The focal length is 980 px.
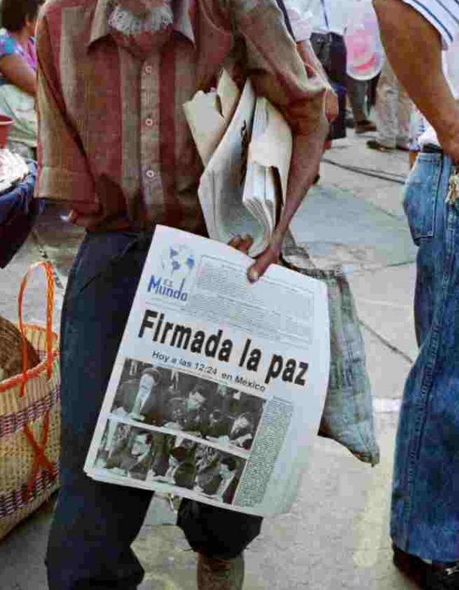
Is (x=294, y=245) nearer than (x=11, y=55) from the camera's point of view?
Yes

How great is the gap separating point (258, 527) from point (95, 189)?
0.90 metres

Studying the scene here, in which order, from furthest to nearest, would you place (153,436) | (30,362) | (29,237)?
(29,237) → (30,362) → (153,436)

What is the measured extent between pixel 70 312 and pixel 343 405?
0.60 metres

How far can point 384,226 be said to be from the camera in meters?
6.13

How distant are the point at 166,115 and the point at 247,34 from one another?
221 mm

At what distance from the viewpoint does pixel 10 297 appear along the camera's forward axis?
14.4 ft

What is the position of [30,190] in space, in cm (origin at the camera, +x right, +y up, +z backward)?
(-52, 27, -251)

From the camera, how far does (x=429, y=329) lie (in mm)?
2447

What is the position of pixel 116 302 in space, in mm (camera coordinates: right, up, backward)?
(-229, -16, -1980)

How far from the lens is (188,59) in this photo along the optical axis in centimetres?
188

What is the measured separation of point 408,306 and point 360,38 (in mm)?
4274

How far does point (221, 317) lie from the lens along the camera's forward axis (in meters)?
1.84

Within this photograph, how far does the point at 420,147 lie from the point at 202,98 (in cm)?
88

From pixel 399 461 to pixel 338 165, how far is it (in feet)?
18.2

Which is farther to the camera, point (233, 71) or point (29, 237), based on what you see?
point (29, 237)

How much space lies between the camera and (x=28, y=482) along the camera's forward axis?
2709mm

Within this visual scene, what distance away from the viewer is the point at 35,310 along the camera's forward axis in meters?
4.23

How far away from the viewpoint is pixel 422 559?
2586 millimetres

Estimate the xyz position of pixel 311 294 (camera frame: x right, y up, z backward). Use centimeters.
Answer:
(16, 0, -190)

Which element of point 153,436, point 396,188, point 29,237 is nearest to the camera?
point 153,436

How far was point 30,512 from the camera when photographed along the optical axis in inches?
109
